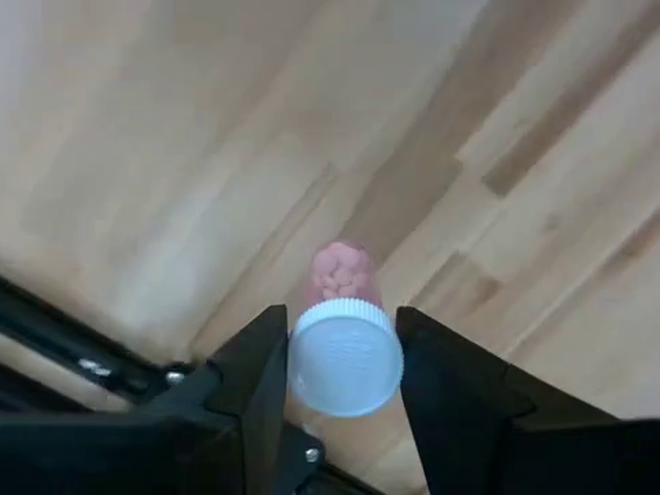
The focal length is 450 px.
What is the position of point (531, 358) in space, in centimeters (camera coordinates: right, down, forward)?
(14.6, 8.1, 33.0)

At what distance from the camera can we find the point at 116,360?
0.886 ft

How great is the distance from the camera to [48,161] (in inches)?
9.36

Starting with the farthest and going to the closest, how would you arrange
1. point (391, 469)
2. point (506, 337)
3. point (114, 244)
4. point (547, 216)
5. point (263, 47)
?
point (391, 469) → point (506, 337) → point (547, 216) → point (114, 244) → point (263, 47)

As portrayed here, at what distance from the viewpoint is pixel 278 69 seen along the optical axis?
23.9 centimetres

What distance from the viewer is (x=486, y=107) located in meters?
0.261

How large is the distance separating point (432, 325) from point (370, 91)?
0.187 metres

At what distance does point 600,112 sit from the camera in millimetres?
271

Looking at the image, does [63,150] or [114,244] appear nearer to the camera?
[63,150]

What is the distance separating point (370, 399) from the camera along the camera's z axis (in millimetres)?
98

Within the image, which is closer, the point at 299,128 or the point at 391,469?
the point at 299,128

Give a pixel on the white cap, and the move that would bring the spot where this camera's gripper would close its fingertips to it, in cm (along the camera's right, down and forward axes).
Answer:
(308, 360), offset (-0.9, 0.5, -1.2)

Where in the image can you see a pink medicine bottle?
[338, 275]

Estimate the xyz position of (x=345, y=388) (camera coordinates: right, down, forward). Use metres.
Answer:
(0.003, 0.031, 0.098)

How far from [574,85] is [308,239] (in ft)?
0.586

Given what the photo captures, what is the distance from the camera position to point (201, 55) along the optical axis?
0.231m

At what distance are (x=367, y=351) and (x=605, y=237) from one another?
0.272m

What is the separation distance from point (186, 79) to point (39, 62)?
0.074 metres

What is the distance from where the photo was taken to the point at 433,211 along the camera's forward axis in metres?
0.279
